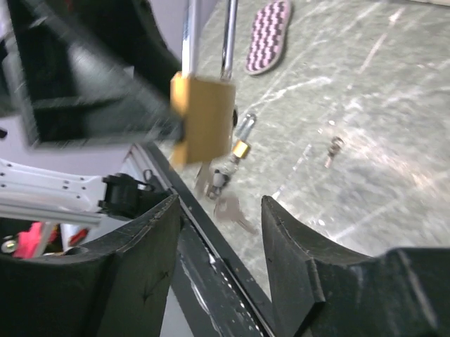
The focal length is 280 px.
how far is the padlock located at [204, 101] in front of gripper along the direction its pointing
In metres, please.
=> The padlock located at [204, 101]: 0.035 m.
